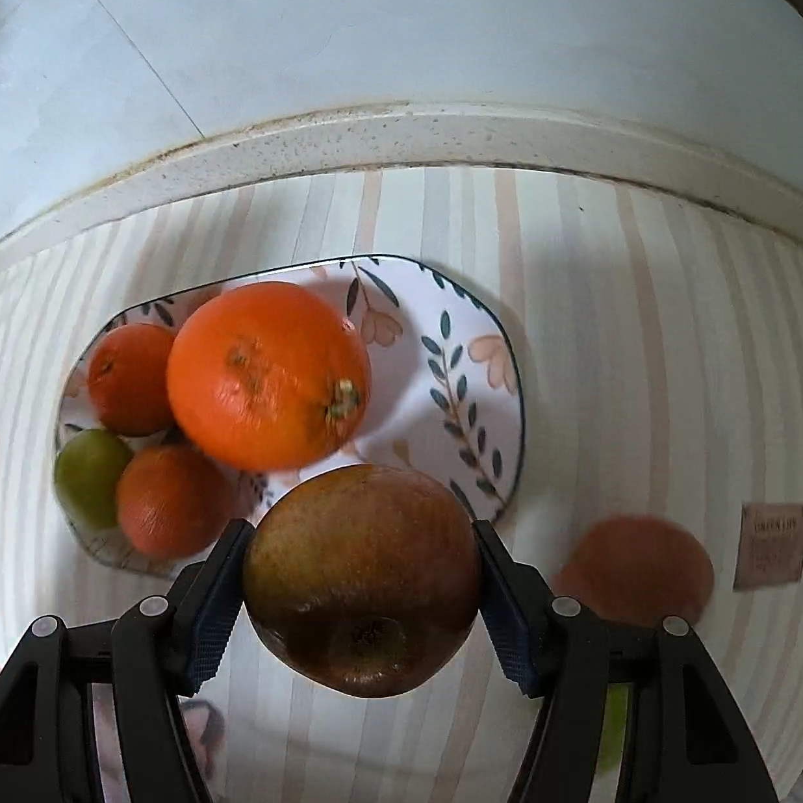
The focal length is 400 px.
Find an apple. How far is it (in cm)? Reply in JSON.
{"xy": [362, 570], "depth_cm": 7.4}
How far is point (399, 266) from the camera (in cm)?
18.1
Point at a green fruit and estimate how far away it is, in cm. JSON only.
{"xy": [92, 461], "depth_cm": 16.5}
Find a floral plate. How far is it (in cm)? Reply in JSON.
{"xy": [446, 408], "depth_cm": 18.0}
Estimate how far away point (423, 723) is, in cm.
15.9
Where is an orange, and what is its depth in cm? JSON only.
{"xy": [269, 376], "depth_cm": 12.5}
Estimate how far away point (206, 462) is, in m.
0.171
